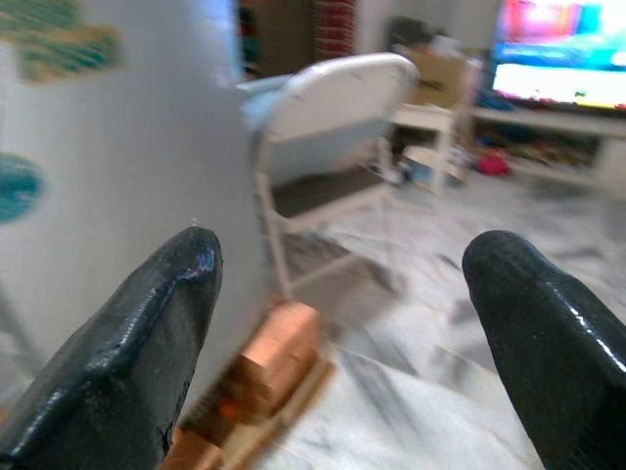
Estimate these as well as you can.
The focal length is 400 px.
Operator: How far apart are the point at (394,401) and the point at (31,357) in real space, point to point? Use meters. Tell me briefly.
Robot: Measured point to point, the point at (394,401) and the point at (31,357) are 0.775 meters apart.
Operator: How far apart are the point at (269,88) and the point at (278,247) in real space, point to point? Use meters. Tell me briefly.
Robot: Measured point to point, the point at (269,88) and the point at (278,247) are 0.373 meters apart.
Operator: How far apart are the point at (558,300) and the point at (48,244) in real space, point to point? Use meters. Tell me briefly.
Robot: Measured point to point, the point at (558,300) and the point at (48,244) are 0.498 meters apart.
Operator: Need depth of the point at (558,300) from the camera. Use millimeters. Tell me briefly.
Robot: In camera coordinates, the point at (558,300) has a depth of 70 millimeters.
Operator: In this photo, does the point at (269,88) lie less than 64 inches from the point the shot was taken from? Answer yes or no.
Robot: yes
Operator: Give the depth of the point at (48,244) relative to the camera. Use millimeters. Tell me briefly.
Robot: The range from the camera to the point at (48,244) is 437 millimeters.
